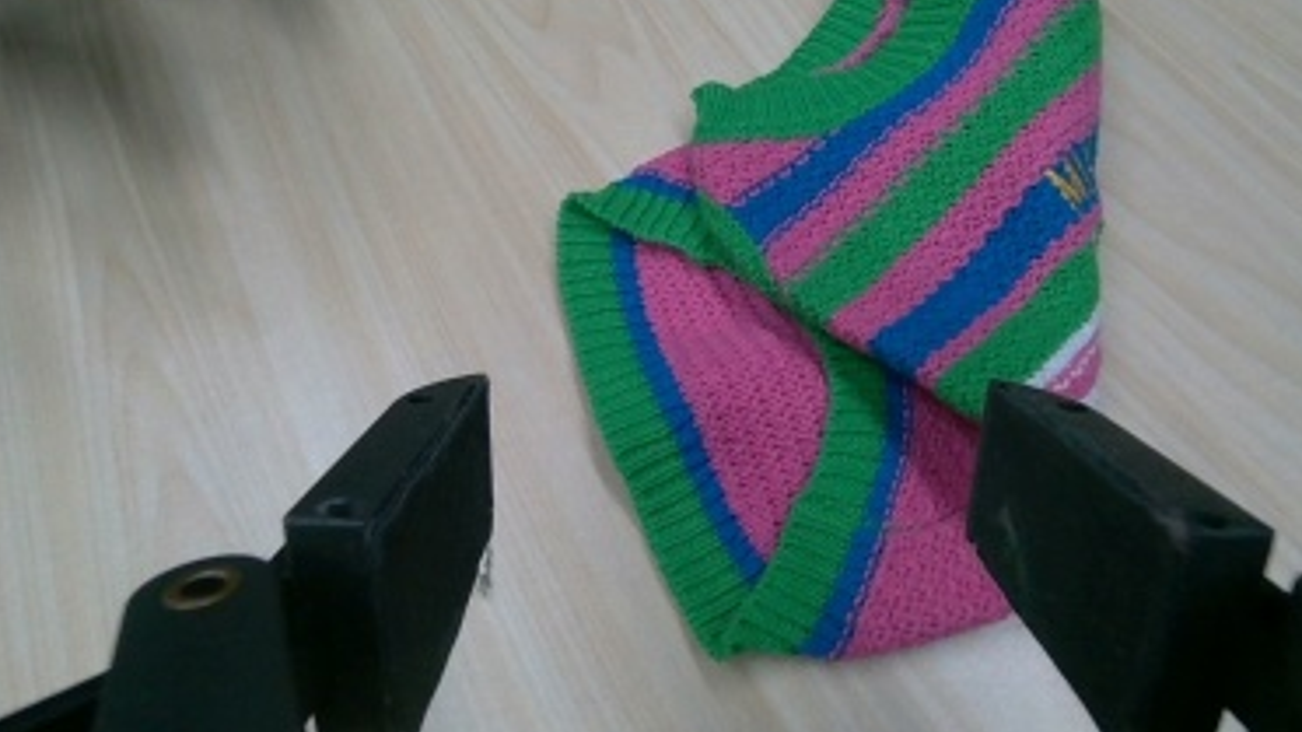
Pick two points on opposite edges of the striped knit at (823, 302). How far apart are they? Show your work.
Real size ≈ 13.8 cm
Opposite edges: (565, 302), (1093, 302)
Size in the image = 1093 − 565 = 528 px
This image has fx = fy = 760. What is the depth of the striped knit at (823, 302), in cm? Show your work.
Distance = focal length × real size / size in the image = 760 × 13.8 / 528 = 19.9 cm
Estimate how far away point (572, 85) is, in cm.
26.0
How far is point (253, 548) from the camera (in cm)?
20.6
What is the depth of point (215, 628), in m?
0.06
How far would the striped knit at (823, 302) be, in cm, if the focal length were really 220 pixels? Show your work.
Distance = focal length × real size / size in the image = 220 × 13.8 / 528 = 5.8 cm
